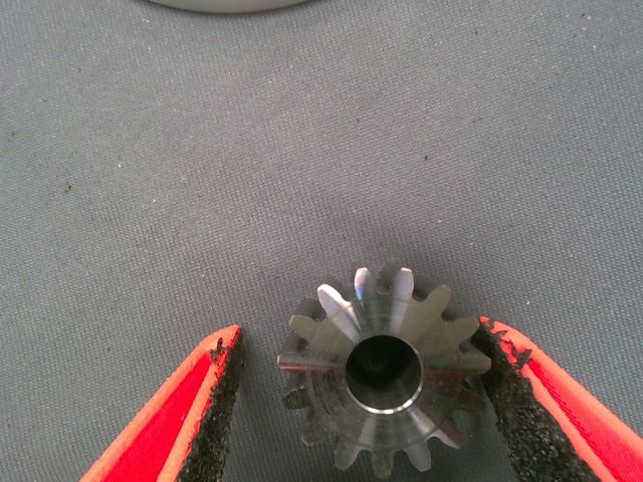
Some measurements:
The segment joining the spot at pixel [97, 356] and the larger gear at [382, 377] has a length of 2.9 in.
From the viewpoint of this photo, the larger gear at [382, 377] is 3.3 in away.
The straight-line distance between the spot at pixel [594, 372] and the spot at pixel [175, 462] is 3.9 in.
The distance from the camera to the spot at pixel [406, 27] is 3.9 in.
